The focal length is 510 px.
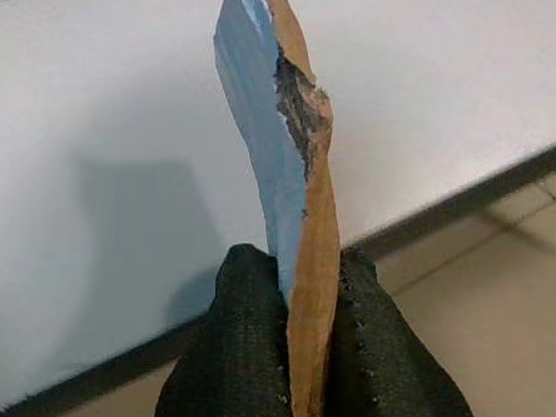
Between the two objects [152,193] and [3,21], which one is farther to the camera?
[3,21]

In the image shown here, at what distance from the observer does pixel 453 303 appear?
2.890ft

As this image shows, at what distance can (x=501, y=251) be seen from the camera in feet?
3.078

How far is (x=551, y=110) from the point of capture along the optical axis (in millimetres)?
167

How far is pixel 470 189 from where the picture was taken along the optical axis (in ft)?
0.508

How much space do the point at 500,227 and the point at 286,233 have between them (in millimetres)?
991

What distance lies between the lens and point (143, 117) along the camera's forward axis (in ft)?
0.608

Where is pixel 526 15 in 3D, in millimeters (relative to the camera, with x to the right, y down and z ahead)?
(96, -75, 203)

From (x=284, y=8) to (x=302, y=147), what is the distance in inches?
1.36

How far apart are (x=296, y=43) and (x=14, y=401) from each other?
0.343ft

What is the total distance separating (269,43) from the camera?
0.090 m

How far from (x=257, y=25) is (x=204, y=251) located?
6.8cm

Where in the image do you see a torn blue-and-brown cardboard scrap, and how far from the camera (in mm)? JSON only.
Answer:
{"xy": [281, 145], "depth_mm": 82}

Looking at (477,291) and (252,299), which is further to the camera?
(477,291)

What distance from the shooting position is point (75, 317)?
0.429 ft

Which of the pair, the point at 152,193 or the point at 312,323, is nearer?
the point at 312,323

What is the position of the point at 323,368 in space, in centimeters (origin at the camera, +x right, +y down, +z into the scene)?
(0.6, 2.1, 6.6)

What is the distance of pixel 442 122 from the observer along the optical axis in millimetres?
168
